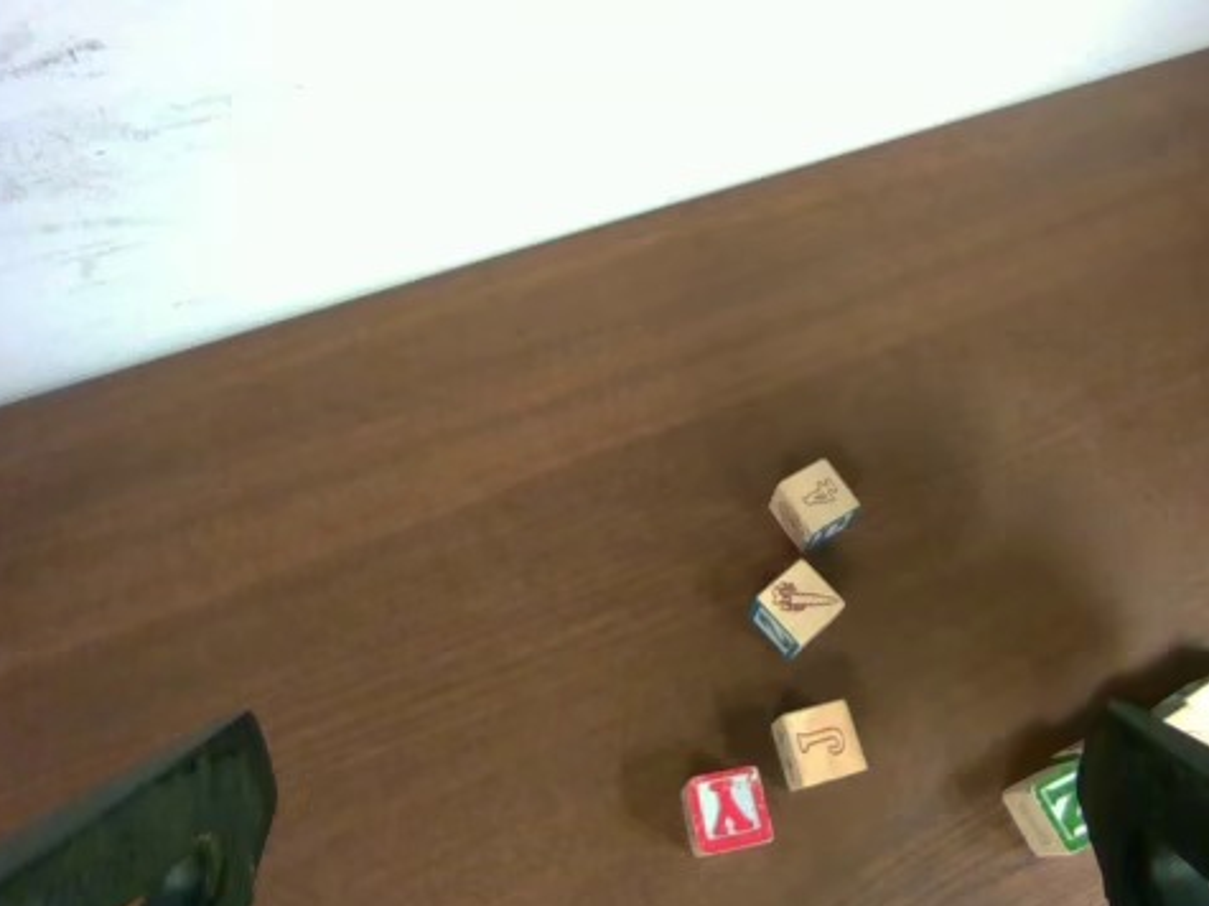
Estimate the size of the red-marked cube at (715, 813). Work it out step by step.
True span ≈ 3.3 cm
Endpoints: (688, 819), (765, 804)
Span in pixels = √((765 − 688)² + (819 − 804)²) = 78 px
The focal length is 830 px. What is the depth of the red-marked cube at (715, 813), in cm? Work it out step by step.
Distance = focal length × true span / span in pixels = 830 × 3.3 / 78 = 35.1 cm
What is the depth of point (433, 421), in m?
0.447
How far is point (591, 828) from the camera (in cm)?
36.0
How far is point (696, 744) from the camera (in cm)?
38.0
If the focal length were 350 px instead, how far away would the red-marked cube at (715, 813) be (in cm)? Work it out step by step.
Distance = focal length × true span / span in pixels = 350 × 3.3 / 78 = 14.8 cm
